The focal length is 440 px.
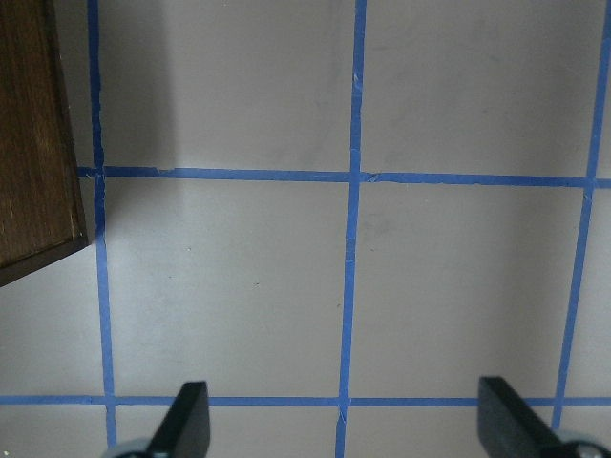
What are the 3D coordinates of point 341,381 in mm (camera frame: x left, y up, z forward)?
(-33, -169, 479)

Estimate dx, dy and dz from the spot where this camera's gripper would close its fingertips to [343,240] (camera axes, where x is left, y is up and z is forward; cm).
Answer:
(-2.2, 4.5, 29.5)

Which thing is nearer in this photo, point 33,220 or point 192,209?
point 33,220

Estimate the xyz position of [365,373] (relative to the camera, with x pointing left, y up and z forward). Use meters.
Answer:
(-0.058, -0.160, 0.479)

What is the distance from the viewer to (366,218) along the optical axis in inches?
17.76

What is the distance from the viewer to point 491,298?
47.0 cm

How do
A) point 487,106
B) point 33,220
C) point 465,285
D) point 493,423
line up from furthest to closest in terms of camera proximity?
point 465,285
point 487,106
point 33,220
point 493,423

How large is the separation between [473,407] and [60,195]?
1.558 feet

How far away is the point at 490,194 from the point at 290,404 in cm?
30.8

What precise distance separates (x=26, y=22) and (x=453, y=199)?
1.351 feet

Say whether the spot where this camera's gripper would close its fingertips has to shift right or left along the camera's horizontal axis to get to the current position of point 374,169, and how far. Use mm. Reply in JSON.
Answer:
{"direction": "right", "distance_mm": 53}

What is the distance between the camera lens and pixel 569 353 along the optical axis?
0.483 m

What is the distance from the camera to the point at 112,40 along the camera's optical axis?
41.4 cm

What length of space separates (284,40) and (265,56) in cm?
2.3

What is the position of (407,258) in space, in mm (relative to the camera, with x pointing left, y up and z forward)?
(-100, -33, 459)

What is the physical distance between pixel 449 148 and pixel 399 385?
26.0cm

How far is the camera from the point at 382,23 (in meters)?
0.421

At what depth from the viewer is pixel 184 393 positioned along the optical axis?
5.28 inches

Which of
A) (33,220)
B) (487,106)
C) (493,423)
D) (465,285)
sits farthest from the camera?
(465,285)

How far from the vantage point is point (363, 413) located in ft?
1.595

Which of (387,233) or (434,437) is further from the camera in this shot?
(434,437)

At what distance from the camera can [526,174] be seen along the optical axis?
1.475 ft

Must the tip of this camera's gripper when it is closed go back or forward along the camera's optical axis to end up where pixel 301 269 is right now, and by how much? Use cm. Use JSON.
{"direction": "forward", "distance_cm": 29.8}

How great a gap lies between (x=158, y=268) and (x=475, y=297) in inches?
13.14

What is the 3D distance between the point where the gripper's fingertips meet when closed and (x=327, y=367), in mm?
330

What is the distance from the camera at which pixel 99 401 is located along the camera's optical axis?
47.4 centimetres
